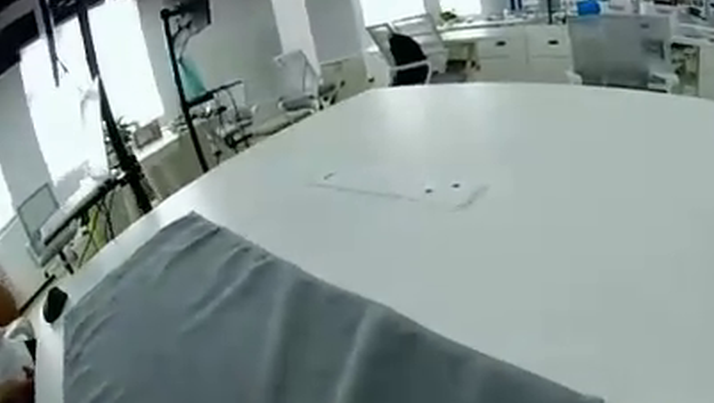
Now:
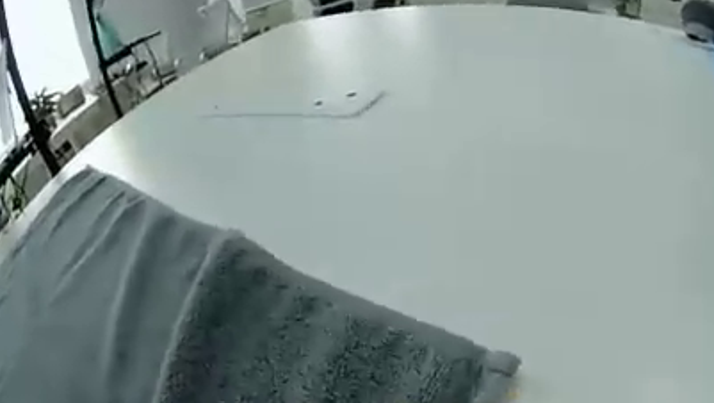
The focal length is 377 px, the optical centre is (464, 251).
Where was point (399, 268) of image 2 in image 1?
[514, 337]
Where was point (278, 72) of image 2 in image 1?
[379, 148]
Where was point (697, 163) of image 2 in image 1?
out of view
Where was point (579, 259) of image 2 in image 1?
[639, 334]
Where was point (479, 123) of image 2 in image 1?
[566, 221]
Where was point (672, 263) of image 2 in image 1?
[704, 336]
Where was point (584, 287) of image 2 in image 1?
[641, 354]
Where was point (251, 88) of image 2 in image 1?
[356, 162]
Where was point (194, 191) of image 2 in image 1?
[326, 259]
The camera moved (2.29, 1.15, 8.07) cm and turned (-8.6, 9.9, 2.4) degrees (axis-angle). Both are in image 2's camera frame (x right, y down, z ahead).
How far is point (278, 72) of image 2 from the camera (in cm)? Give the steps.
In image 1: (379, 148)
Lens distortion: too large to triangulate
Depth by eye ≈ 46.2 cm
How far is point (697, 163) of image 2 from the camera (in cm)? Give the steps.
In image 1: out of view, so can't triangulate
Depth by eye ≈ 23.3 cm
